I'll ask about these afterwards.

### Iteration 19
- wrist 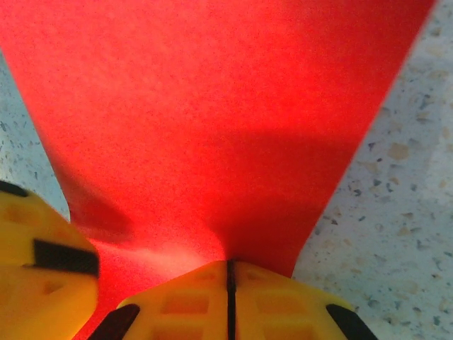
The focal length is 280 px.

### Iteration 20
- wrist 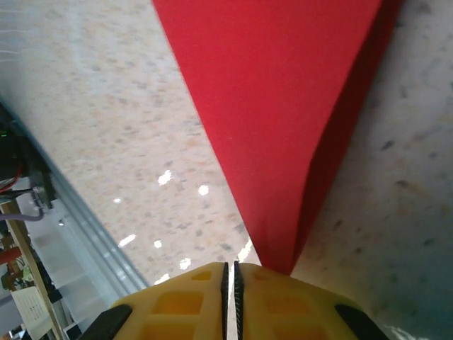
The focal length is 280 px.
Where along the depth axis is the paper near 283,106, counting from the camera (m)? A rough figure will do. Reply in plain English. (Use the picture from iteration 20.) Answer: It's 0.07 meters away.

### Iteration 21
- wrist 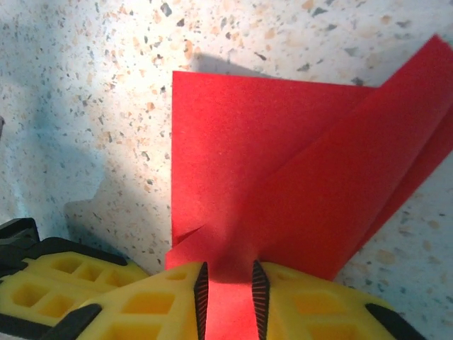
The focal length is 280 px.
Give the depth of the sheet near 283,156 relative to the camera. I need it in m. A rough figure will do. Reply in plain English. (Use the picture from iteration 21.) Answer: 0.07 meters, roughly.
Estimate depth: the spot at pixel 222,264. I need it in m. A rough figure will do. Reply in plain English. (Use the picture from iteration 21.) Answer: 0.10 meters, roughly.
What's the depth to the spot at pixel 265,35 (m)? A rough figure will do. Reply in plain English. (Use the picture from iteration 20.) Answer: About 0.07 meters from the camera.
